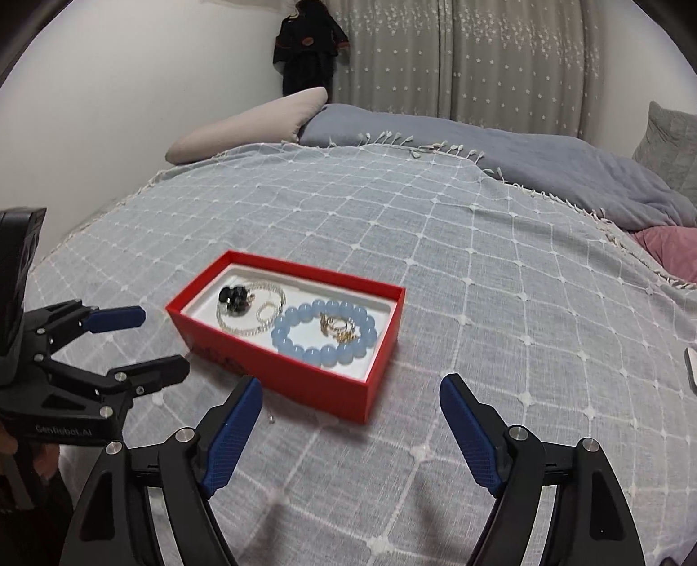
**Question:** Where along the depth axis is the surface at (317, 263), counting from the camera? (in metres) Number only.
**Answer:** 0.328

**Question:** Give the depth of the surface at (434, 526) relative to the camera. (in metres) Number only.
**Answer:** 0.114

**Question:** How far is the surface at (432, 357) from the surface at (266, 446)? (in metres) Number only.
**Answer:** 0.151

